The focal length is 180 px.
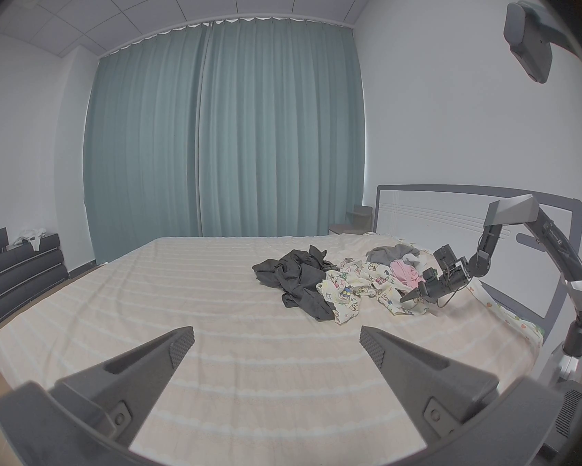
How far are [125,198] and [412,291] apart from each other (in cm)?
246.8

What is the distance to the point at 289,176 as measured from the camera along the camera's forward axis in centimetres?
168.8

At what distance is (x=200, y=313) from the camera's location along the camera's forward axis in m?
0.469

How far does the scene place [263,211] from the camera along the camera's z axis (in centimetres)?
172.9

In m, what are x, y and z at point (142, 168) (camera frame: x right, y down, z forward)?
(-1.532, -0.696, 1.433)

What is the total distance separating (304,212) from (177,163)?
137.3 cm

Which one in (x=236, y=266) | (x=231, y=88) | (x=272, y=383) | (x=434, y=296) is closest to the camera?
(x=272, y=383)

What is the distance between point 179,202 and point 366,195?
6.237 feet

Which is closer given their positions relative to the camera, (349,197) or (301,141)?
(301,141)

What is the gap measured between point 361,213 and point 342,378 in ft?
5.146

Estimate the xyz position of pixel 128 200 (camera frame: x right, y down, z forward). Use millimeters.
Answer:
(-1763, -386, 1475)

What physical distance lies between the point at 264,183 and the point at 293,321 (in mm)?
1428

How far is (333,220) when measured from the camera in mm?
1924

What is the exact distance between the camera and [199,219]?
163.7 cm

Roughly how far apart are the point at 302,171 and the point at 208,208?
3.262 ft

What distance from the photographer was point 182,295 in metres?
0.550

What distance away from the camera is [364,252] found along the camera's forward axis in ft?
3.216

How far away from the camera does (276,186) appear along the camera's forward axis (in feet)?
5.527

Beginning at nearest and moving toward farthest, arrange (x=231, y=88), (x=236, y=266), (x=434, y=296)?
(x=434, y=296) → (x=236, y=266) → (x=231, y=88)

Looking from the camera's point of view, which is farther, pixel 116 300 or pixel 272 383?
pixel 116 300

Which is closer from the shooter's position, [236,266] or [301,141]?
[236,266]

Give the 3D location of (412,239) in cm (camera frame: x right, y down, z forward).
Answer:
(83.7, 3.5, 109.5)

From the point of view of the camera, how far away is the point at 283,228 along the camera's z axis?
1798mm
